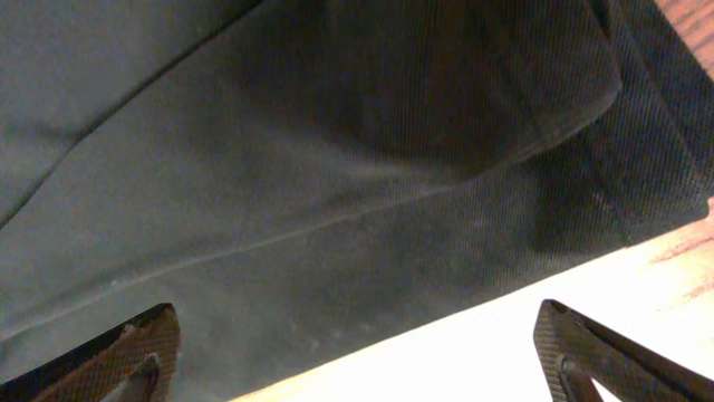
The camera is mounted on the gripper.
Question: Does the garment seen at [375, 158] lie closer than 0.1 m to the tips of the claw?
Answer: yes

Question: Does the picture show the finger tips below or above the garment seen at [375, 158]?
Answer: below

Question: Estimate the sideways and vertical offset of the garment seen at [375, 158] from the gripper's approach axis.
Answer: 0.007 m to the right, 0.032 m up

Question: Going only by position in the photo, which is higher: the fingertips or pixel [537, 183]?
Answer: pixel [537, 183]

